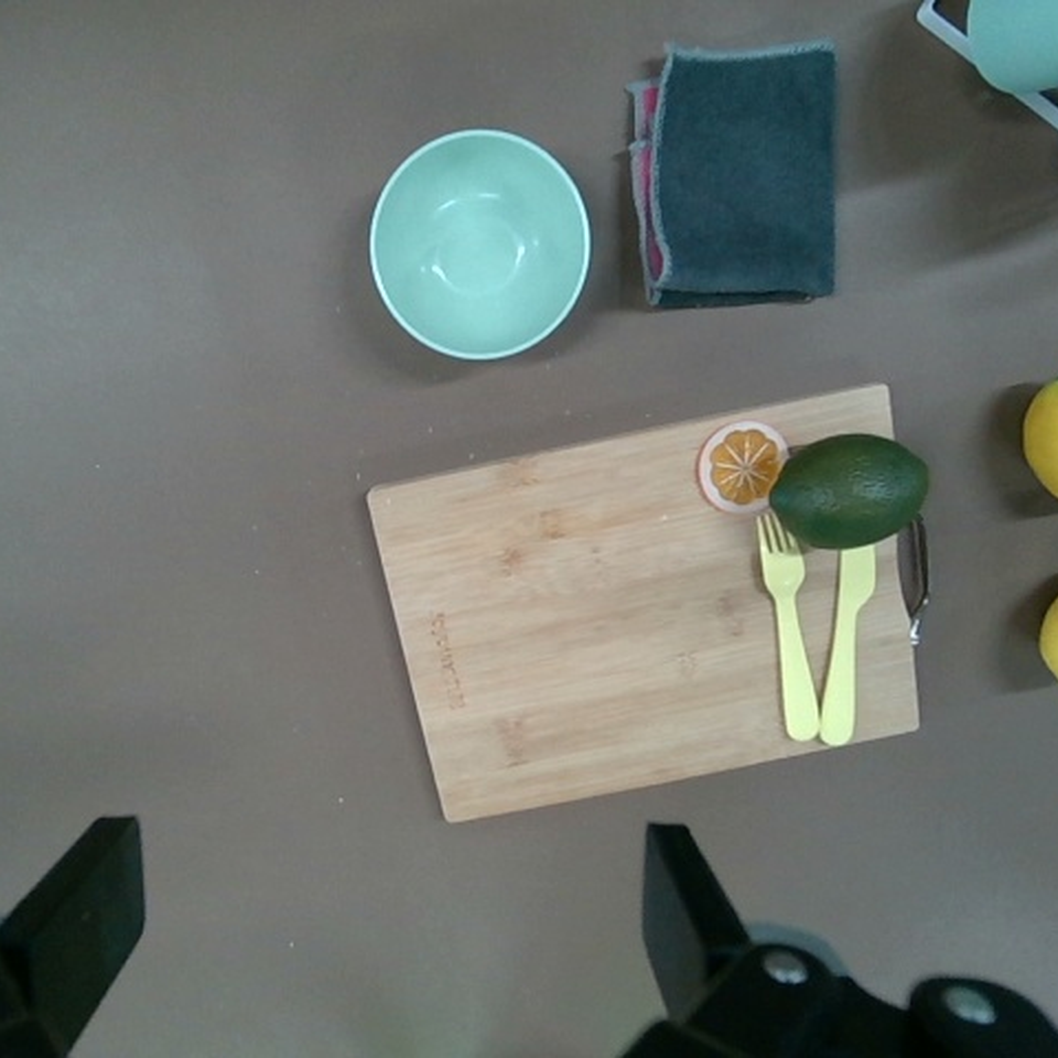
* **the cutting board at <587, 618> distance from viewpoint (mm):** 555
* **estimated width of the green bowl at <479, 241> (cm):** 12
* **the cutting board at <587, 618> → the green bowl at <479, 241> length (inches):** 10
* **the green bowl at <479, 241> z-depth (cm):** 50
